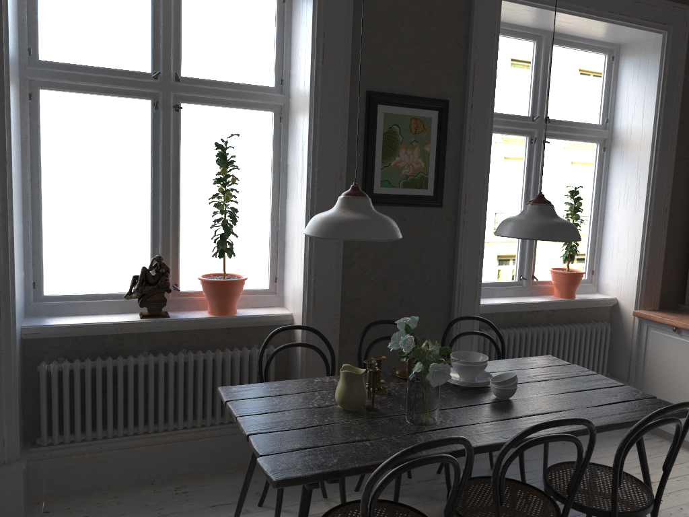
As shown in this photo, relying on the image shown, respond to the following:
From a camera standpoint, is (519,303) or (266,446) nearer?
(266,446)

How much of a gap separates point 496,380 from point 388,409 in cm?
56

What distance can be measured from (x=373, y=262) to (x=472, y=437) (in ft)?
4.48

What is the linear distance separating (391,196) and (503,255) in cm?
560

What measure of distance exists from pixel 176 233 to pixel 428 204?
143 cm

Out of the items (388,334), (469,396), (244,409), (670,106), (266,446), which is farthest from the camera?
(670,106)

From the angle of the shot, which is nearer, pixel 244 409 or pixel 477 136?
pixel 244 409

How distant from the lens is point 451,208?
3.55 meters

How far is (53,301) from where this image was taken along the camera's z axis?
308 cm

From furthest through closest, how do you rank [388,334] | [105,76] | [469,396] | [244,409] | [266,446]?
[388,334] → [105,76] → [469,396] → [244,409] → [266,446]

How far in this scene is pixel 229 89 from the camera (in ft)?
10.8

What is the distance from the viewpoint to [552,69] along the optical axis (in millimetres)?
8584

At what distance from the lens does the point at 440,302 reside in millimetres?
3604

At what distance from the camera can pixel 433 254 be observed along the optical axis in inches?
139

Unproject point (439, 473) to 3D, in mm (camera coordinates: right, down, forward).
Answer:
(401, 1252, 3470)

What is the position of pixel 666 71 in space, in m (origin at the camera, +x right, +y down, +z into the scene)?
(2.04, -1.29, 4.09)

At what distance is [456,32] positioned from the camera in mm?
3410

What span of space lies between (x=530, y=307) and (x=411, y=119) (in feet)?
5.27

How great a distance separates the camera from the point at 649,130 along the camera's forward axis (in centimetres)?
417

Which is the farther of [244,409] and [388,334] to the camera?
[388,334]

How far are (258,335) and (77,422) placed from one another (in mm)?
991

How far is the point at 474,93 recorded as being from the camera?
348 centimetres

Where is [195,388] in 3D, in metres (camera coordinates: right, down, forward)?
(-0.96, 0.71, 3.27)
